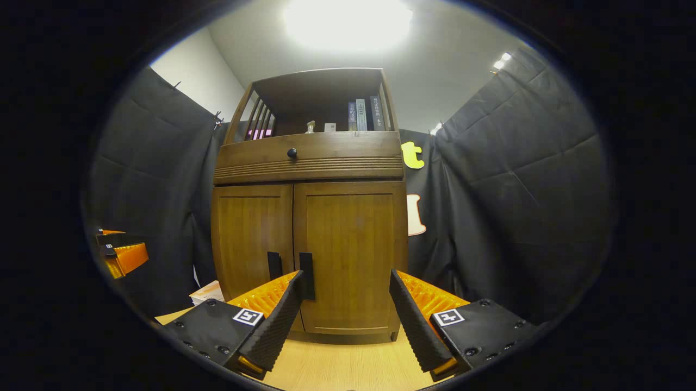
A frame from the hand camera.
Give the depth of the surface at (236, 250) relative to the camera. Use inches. 14.9 in
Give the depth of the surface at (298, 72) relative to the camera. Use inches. 20.1 in
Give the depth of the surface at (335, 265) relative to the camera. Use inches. 14.8 in
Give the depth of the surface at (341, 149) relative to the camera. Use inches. 16.7 in
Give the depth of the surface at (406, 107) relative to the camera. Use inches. 58.4 in
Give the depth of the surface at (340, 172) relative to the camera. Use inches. 16.2 in
